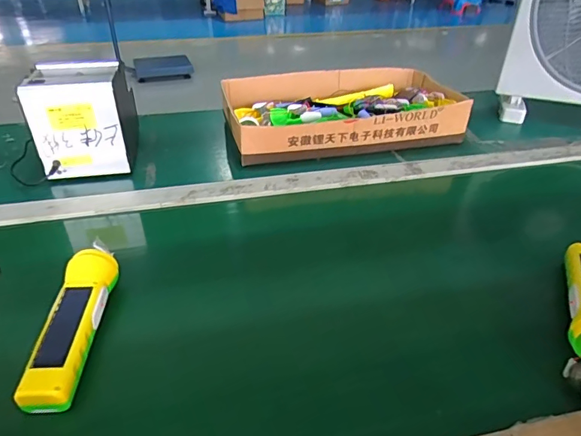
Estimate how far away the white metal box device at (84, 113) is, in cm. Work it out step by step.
Edges: (23, 118), (138, 118)
True size ≈ 17.9 cm
Apparent size = 138 − 23 = 115 px
Focal length ≈ 440 px
Depth = focal length × true size ÷ apparent size = 440 × 17.9 ÷ 115 = 68.5 cm
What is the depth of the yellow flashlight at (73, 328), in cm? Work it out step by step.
Edges: (104, 247), (36, 413)
True size ≈ 17.7 cm
Apparent size = √((104 − 36)² + (413 − 247)²) = 179 px
Depth = focal length × true size ÷ apparent size = 440 × 17.7 ÷ 179 = 43.5 cm
